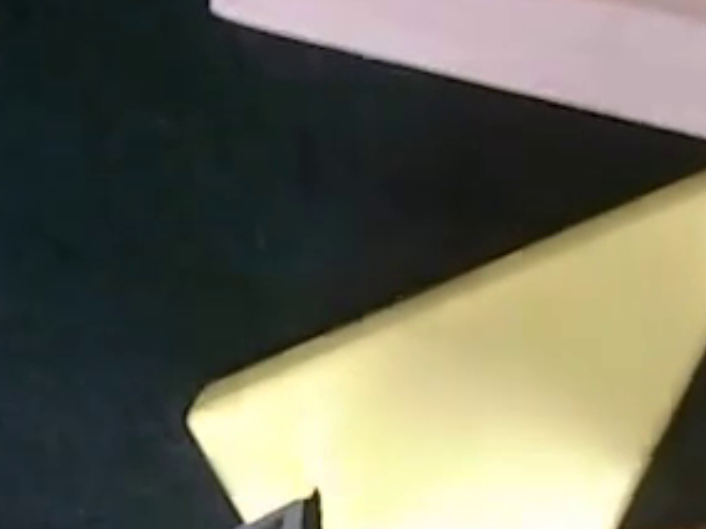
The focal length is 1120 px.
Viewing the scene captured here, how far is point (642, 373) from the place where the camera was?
0.12 meters

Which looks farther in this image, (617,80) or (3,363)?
(3,363)

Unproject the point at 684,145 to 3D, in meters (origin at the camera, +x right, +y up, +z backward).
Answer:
(0.033, 0.012, -0.112)

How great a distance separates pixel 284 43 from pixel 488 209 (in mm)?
26

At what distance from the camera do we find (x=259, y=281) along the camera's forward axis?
0.12m

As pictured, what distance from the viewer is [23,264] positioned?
0.416ft

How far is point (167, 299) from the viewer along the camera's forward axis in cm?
12.5

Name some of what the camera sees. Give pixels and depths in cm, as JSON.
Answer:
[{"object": "square wooden tray", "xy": [600, 33], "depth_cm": 10.7}]

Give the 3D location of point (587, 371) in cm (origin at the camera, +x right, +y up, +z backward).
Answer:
(2.5, -1.1, -11.7)

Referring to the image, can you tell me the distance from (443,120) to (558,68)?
0.01m

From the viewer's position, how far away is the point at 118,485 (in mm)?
133

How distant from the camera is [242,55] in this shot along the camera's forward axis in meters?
0.12

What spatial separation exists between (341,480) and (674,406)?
0.04 meters

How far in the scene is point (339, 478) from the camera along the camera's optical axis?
4.90 inches

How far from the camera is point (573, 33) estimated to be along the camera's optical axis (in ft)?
0.35

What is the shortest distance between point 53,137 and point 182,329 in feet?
0.08
